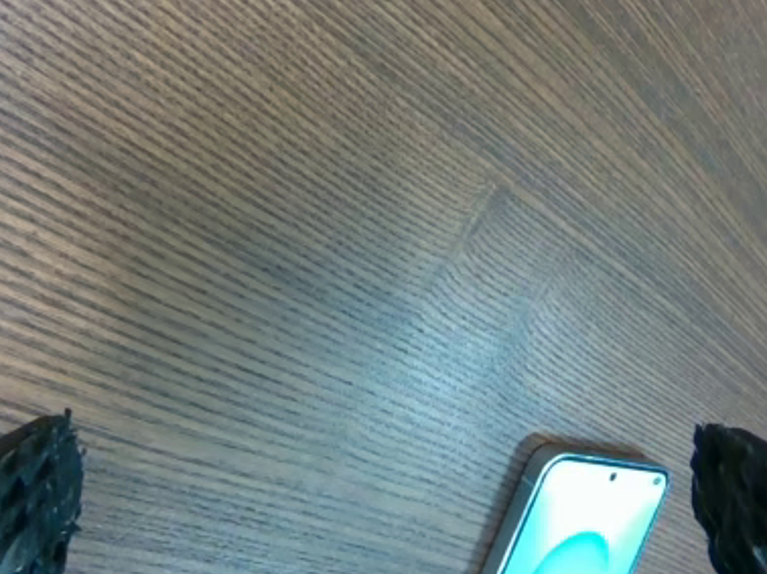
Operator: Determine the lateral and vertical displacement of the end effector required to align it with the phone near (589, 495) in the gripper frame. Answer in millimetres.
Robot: It's 64 millimetres right and 104 millimetres down.
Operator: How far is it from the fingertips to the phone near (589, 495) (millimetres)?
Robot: I'd put it at 148 millimetres.
